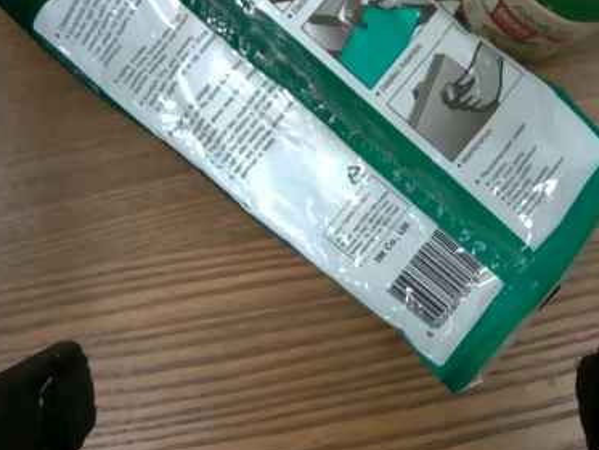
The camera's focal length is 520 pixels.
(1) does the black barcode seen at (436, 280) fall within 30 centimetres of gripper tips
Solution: Yes.
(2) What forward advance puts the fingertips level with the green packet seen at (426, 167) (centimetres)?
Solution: 13.4 centimetres.
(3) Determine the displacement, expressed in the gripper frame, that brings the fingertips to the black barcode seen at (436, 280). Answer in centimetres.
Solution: Right by 4.1 centimetres, down by 6.7 centimetres and forward by 11.8 centimetres.
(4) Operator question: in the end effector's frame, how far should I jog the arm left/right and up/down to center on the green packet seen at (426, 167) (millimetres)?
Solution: Right by 36 millimetres and down by 20 millimetres.
